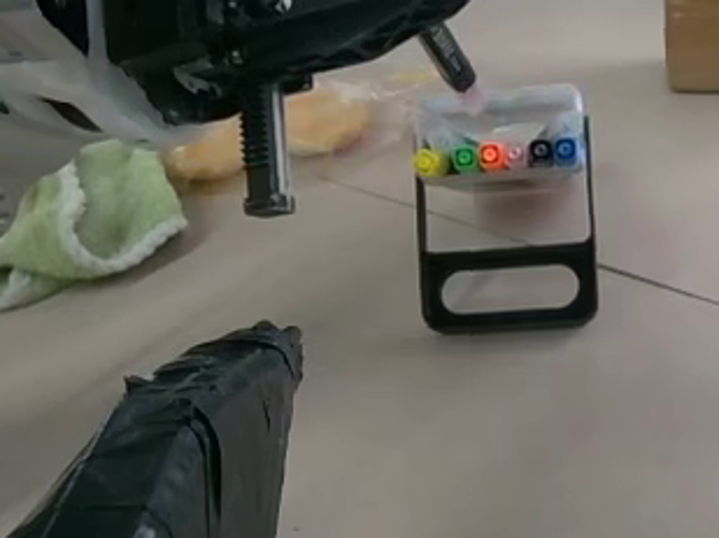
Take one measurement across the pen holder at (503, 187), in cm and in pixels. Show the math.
Physical span ≈ 9.8 cm
Edge pixels: (498, 91), (511, 328)
Span in the image = √((511 − 498)² + (328 − 91)²) = 237 px
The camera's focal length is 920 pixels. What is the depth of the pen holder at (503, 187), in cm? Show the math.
Distance from the camera = focal length × physical span / span in the image = 920 × 9.8 / 237 = 38.0 cm
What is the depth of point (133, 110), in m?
0.291
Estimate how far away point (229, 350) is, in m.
0.093
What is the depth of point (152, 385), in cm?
8.1
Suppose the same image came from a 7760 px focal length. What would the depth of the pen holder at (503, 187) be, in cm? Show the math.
Distance from the camera = focal length × physical span / span in the image = 7760 × 9.8 / 237 = 320.9 cm
